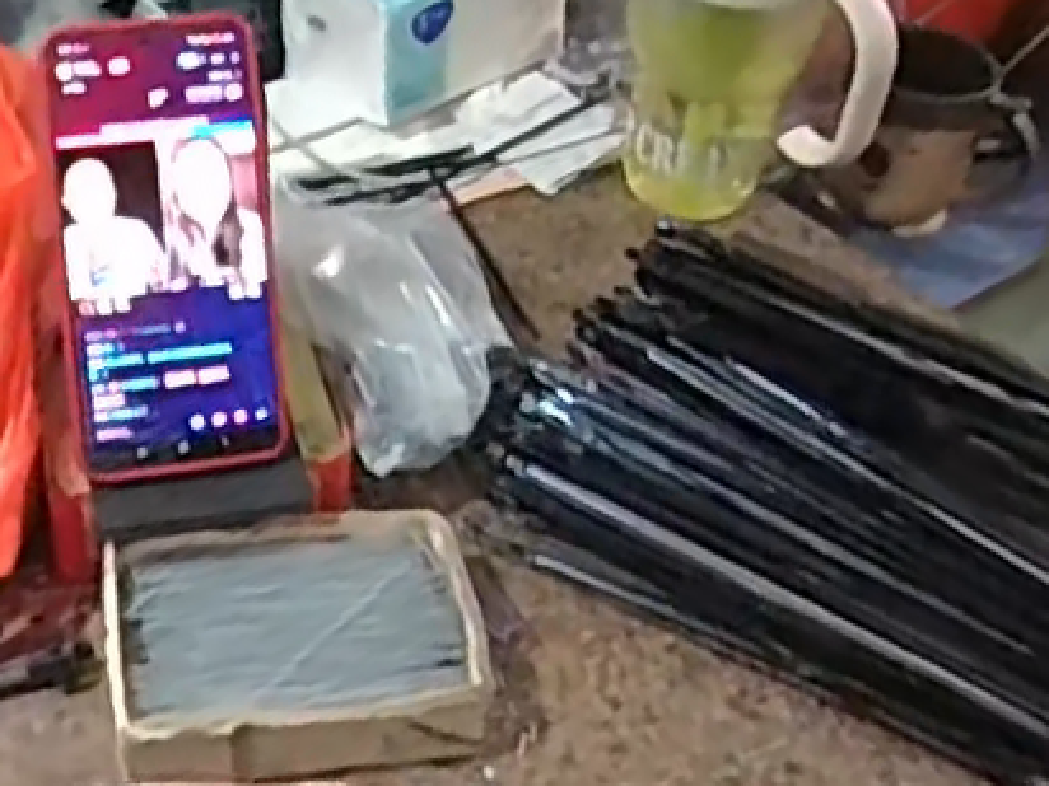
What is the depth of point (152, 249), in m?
0.52
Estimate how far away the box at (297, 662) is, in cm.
51.5
